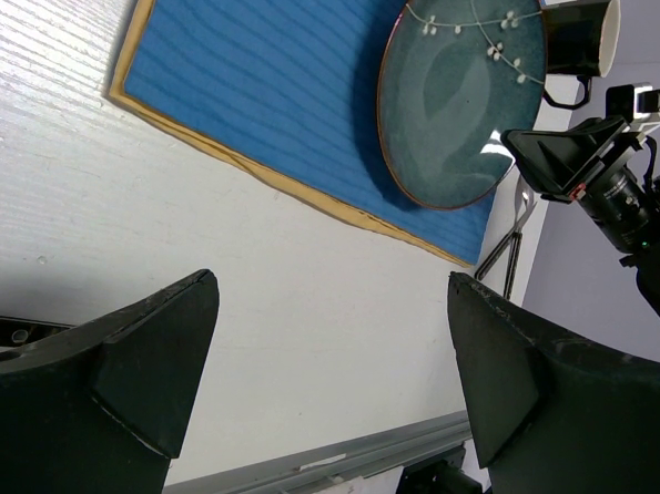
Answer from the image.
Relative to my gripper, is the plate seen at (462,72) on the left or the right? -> right
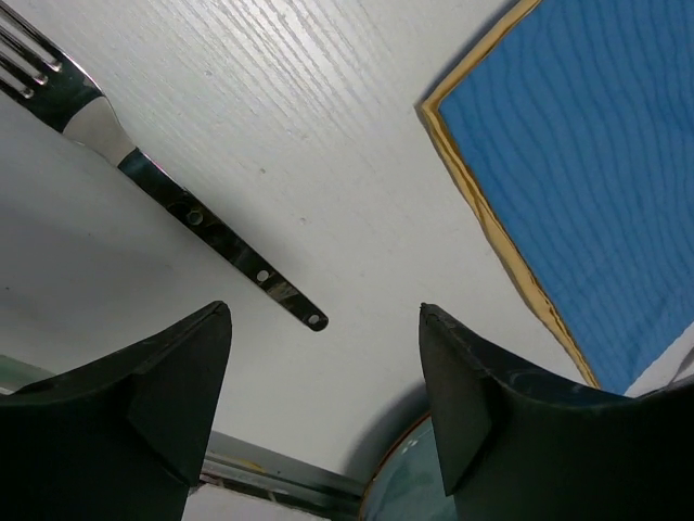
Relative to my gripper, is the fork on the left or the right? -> left
